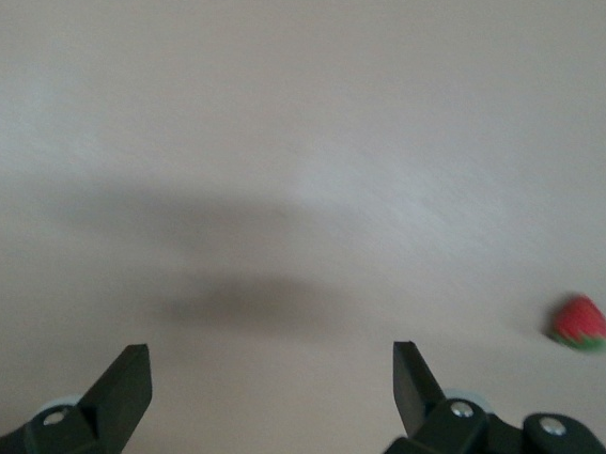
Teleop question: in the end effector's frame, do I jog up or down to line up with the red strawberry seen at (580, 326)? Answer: down
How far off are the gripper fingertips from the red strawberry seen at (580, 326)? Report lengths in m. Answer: 0.228 m
